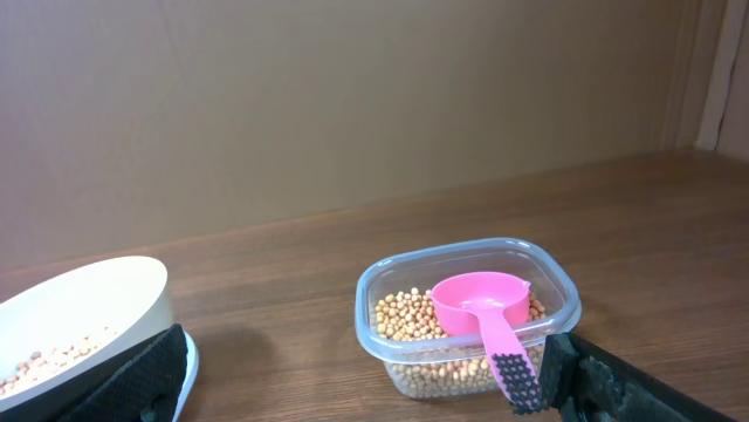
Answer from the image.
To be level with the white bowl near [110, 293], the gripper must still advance 23.1 cm.
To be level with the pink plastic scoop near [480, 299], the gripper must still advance 18.7 cm.
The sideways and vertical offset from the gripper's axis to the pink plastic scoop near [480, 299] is 9.1 cm right and 12.9 cm down.
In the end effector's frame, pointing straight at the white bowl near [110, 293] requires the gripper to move down.
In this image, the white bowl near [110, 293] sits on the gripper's left.
